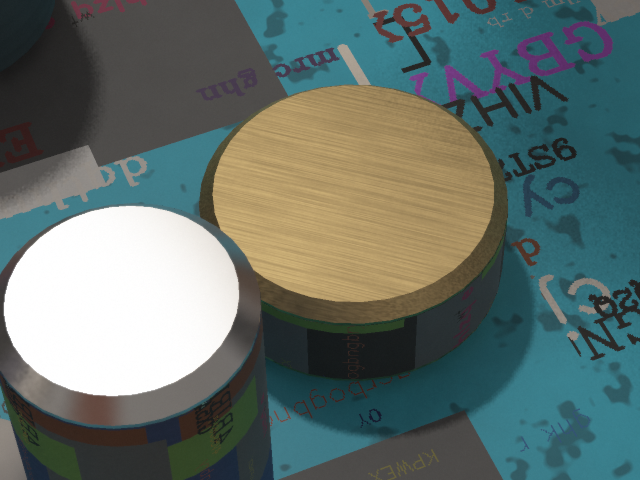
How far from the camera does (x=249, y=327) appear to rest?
33.7cm

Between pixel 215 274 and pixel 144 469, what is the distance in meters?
0.040

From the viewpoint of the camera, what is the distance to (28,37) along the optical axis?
55.5 centimetres

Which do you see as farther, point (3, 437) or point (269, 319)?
point (269, 319)

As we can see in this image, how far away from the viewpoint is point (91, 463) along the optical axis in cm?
33.7

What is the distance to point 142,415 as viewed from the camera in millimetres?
326

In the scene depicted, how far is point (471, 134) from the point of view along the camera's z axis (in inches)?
19.47

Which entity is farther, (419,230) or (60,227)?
(419,230)

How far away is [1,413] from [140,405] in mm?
166

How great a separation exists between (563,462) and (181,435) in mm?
165

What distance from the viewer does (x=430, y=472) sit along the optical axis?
468 mm

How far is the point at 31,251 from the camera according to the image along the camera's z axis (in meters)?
0.346

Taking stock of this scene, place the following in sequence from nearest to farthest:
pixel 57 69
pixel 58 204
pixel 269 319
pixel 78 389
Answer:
pixel 78 389
pixel 269 319
pixel 58 204
pixel 57 69

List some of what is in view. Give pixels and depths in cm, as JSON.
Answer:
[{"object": "can", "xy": [362, 227], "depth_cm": 47.5}]

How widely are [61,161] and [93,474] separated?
0.211 m

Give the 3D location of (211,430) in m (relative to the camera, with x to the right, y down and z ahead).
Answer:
(-0.021, 0.036, 0.338)

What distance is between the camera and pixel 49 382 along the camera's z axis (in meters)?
0.327

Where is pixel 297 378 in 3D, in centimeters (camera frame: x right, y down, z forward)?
(-0.6, 3.8, 48.7)
